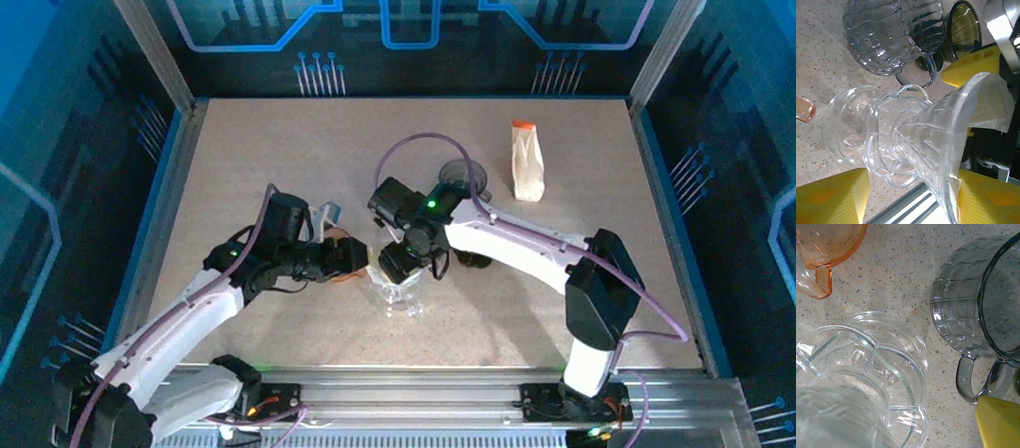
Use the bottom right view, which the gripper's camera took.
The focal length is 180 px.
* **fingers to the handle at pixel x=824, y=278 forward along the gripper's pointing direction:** 3.6 in
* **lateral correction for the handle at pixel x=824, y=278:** Left
